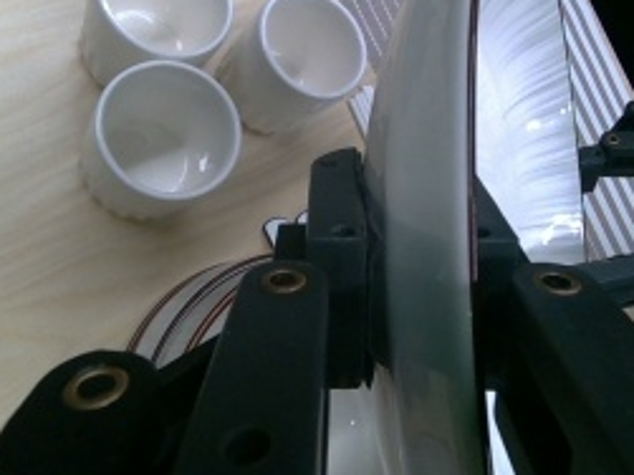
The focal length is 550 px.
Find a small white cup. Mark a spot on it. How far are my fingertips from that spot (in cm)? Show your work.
Where the fingertips would meet: pixel (386, 208), depth ≈ 11.4 cm
Small white cup: pixel (160, 1), depth ≈ 29.0 cm
Forward = object depth - fingertip depth = 29.0 - 11.4 = 17.6 cm
Right of the fingertips ≈ -10.5 cm
Down from the fingertips ≈ -9.8 cm
Total distance = √(forward² + right² + down²) = √(17.6² + (-10.5)² + (-9.8)²) = 22.7 cm
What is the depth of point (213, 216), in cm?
30.5
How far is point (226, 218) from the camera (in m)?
0.31
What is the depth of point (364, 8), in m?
0.40
